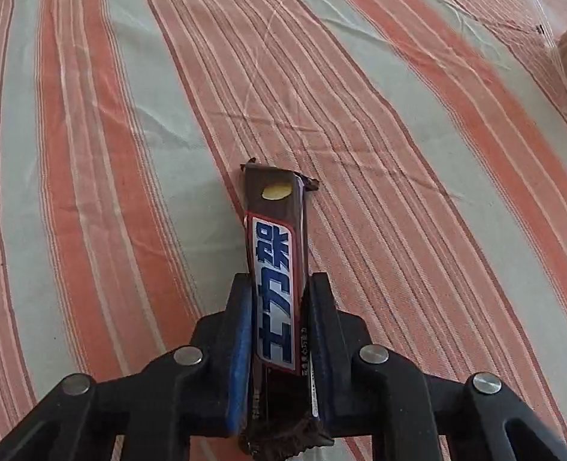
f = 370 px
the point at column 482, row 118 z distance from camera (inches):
6.0
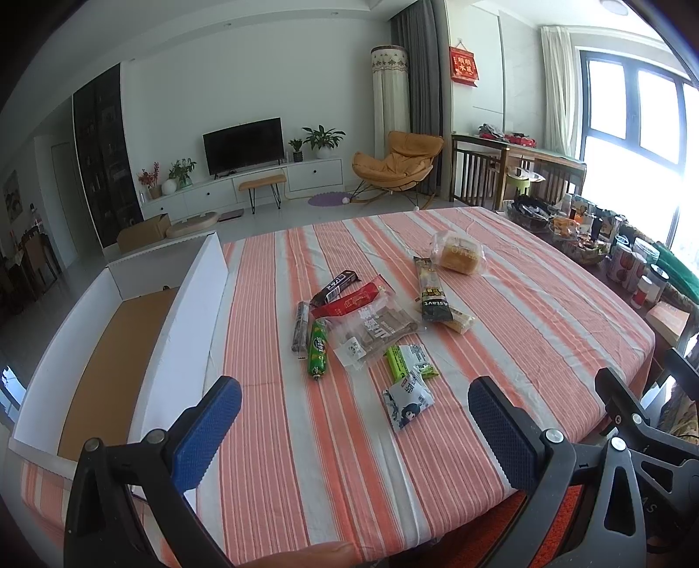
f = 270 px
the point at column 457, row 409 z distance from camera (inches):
10.6
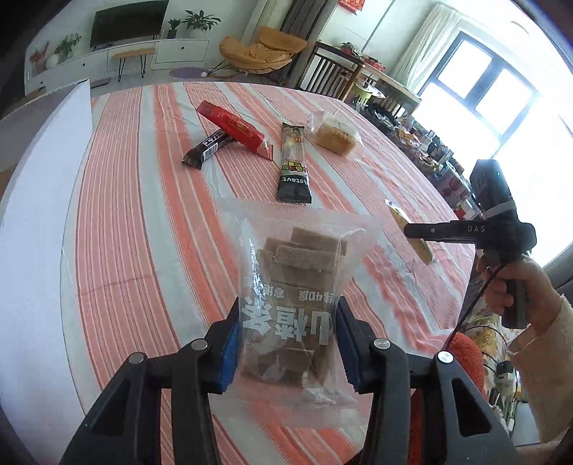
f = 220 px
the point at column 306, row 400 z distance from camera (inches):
3.8
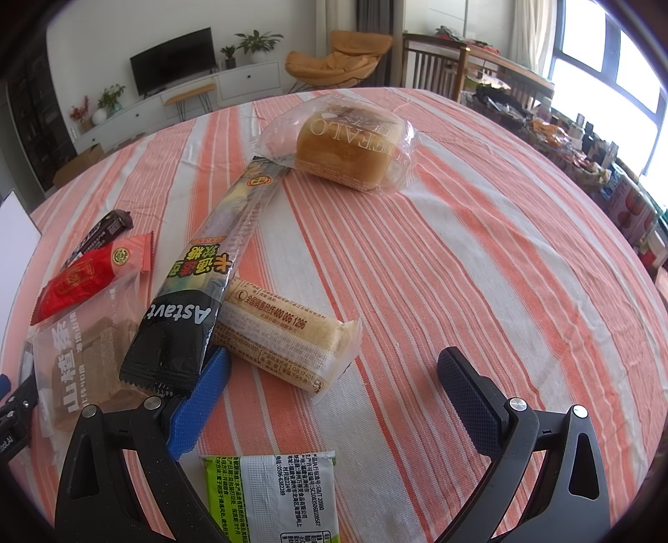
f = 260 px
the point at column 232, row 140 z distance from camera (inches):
10.3
